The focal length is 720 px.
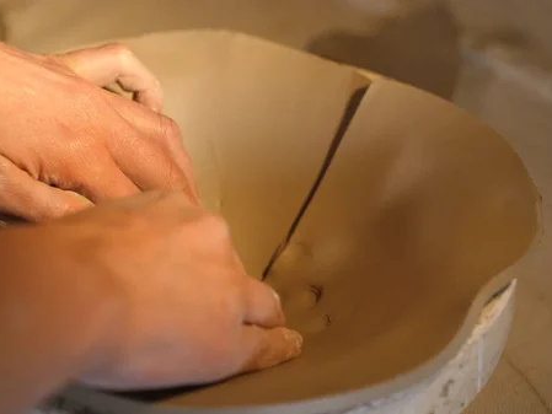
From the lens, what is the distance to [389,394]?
41 centimetres

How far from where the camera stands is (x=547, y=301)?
32.9 inches

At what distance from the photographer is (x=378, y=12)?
47.2 inches

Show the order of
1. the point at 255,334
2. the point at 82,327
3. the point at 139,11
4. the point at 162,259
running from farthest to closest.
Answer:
1. the point at 139,11
2. the point at 255,334
3. the point at 162,259
4. the point at 82,327

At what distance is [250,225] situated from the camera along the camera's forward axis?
71cm

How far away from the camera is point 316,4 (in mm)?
1219

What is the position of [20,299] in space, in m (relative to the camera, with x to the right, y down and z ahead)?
(-0.10, 0.04, 0.29)

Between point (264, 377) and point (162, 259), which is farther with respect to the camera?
point (264, 377)

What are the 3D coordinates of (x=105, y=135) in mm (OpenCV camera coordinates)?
(-128, -54, 540)

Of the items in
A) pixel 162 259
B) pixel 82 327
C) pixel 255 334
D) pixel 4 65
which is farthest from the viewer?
pixel 4 65

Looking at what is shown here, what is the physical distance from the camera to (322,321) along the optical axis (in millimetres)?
585

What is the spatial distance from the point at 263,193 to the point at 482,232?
0.25 metres

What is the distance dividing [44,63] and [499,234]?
37 cm

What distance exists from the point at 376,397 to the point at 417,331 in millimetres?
71

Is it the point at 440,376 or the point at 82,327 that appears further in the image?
the point at 440,376

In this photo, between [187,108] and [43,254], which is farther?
[187,108]

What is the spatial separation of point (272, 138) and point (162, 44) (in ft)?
0.47

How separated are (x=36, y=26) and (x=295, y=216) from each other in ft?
2.10

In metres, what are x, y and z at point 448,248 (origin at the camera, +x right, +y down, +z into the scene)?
(0.12, 0.03, 0.53)

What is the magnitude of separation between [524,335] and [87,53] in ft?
1.79

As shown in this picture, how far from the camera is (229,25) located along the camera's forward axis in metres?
1.19

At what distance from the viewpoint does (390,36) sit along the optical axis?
3.83 ft

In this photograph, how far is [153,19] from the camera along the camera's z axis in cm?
116
